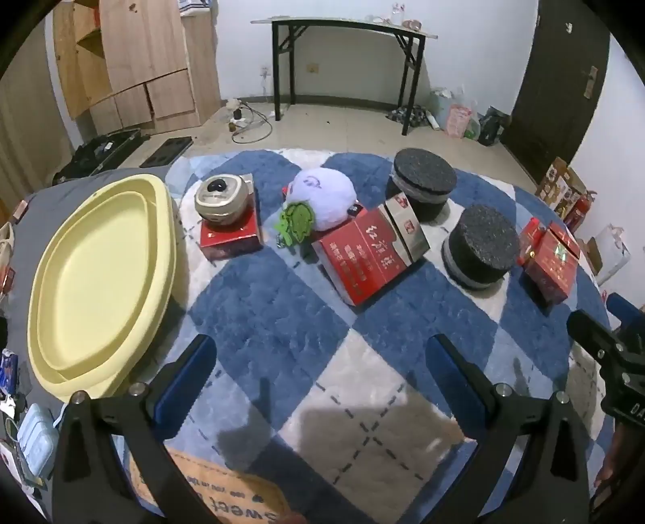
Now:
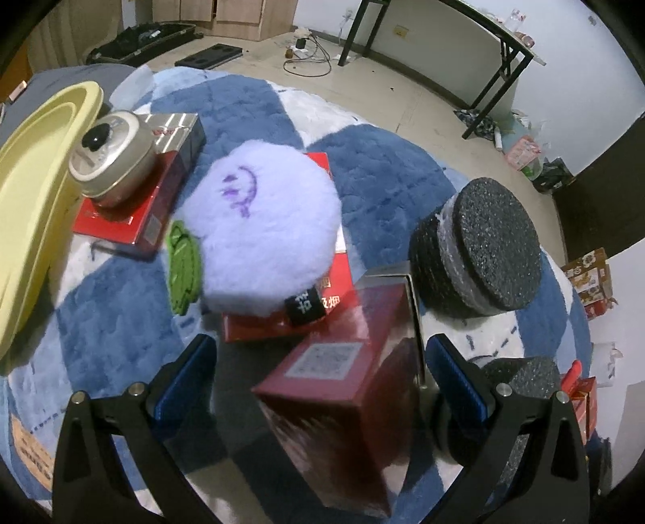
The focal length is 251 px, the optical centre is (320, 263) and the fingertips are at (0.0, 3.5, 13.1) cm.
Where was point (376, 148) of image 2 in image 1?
[348, 163]
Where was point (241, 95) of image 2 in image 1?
[261, 160]
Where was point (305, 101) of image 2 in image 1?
[298, 153]
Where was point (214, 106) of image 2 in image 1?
[248, 171]
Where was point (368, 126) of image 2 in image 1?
[338, 154]
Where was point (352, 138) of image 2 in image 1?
[334, 163]
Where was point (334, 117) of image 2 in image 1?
[319, 156]
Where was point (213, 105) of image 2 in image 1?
[247, 170]
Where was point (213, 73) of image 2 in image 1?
[226, 154]
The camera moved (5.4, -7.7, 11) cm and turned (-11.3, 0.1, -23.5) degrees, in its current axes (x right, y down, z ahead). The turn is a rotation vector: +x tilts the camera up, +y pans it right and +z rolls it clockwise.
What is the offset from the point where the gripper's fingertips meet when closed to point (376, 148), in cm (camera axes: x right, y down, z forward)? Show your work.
Match in image 1: (348, 163)
Lens distortion: too large to triangulate
Depth by eye ≈ 15.6 cm
Right of the camera ≈ 3.9 cm
Down from the camera ≈ -7.9 cm
From the fingertips = (right, down, depth) - fingertips = (3.9, -7.9, 15.6) - (0.0, 3.5, 13.1) = (3.9, -11.4, 2.5) cm
Between the fingers? no
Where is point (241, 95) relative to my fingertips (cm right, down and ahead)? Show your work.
Match in image 1: (261, 160)
Lens distortion: too large to triangulate
Depth by eye ≈ 15.6 cm
Right of the camera ≈ -6.2 cm
Down from the camera ≈ -13.2 cm
From the fingertips = (right, down, depth) - fingertips = (-6.2, -13.2, 15.6) - (0.0, 3.5, 13.1) = (-6.2, -16.7, 2.5) cm
Between the fingers? no
